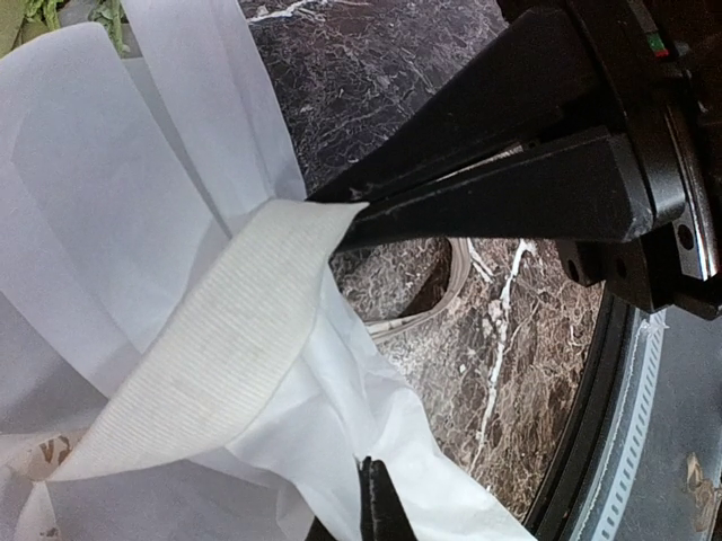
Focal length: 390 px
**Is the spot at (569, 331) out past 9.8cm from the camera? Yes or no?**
yes

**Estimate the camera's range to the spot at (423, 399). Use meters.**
approximately 0.179m

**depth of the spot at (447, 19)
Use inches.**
approximately 12.3in

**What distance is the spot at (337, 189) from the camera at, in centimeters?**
approximately 8.6cm

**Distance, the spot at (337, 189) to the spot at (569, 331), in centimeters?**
approximately 23.2cm

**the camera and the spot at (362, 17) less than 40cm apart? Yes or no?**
yes

